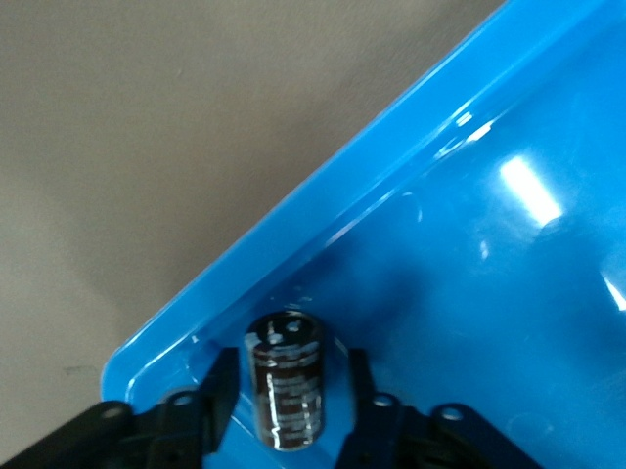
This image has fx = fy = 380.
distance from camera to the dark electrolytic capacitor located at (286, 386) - 13 cm
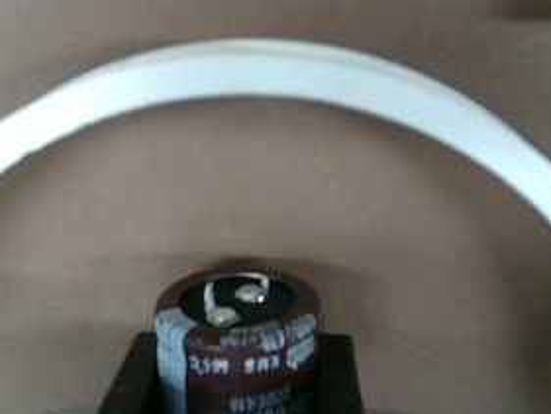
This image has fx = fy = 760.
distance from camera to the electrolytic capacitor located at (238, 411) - 14 cm
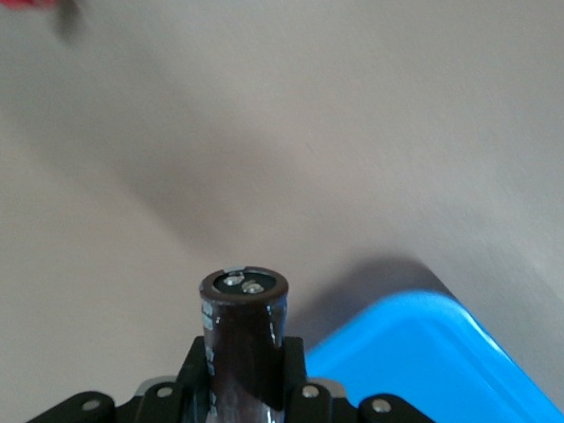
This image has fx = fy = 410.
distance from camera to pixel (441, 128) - 22 cm
